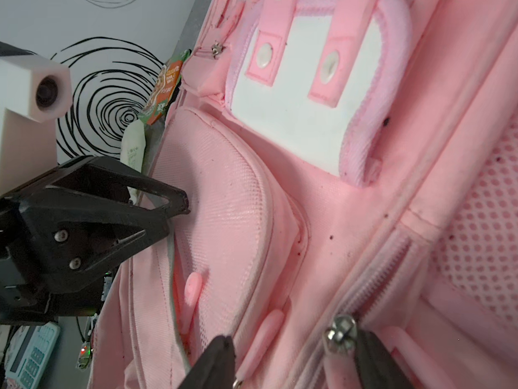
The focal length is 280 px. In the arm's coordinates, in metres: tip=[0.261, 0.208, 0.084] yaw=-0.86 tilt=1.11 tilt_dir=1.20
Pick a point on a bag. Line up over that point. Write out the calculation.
Bag: pixel (430, 151)
Where the gripper would land: (317, 344)
Error right in the picture ≈ 0.056 m
Error up in the picture ≈ 0.050 m
Picture right, in the arm's axes = (cos(yaw), sin(yaw)) = (cos(-0.86), sin(-0.86)) = (0.652, -0.758)
Picture up, in the arm's axes = (-sin(yaw), cos(yaw)) = (0.758, 0.652)
Move = error right * picture right + error up * picture up = 0.056 * (0.652, -0.758) + 0.050 * (0.758, 0.652) = (0.074, -0.010) m
New position = tip + move = (0.261, 0.208) + (0.074, -0.010) = (0.335, 0.198) m
Length of the move = sqrt(0.074^2 + (-0.010)^2) = 0.075 m
Lined up before moving (within 0.02 m)? 0.075 >= 0.02, so no
